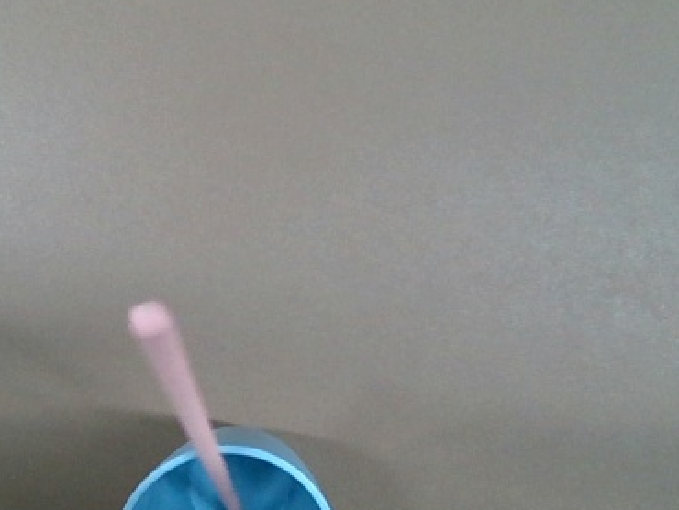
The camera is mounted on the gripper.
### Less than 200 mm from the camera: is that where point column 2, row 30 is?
no

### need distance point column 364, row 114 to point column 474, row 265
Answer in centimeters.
8.7 cm

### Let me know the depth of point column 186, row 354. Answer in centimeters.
32.8 cm

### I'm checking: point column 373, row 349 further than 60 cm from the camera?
no

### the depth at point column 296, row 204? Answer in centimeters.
33.6 cm

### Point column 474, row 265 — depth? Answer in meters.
0.343 m

